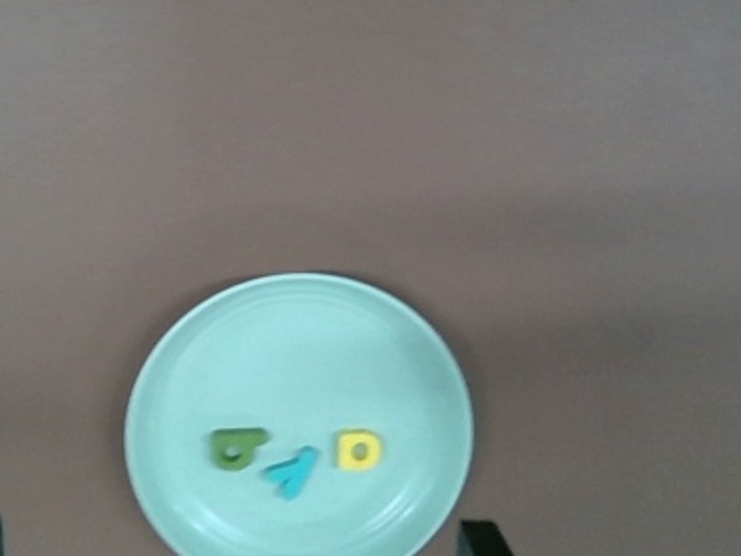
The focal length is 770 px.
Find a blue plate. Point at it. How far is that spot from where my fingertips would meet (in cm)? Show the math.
Where the fingertips would meet: at (237, 537), depth: about 16.4 cm
Blue plate: at (297, 433), depth: about 46.5 cm
Ahead = object depth - fingertip depth = 46.5 - 16.4 = 30.1 cm
Right of the fingertips: about 1.7 cm
Down from the fingertips: about 4.7 cm
Total distance = sqrt(ahead^2 + right^2 + down^2) = sqrt(30.1^2 + 1.7^2 + 4.7^2) = 30.5 cm
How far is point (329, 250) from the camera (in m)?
0.45
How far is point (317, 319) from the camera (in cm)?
45.0
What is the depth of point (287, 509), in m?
0.47
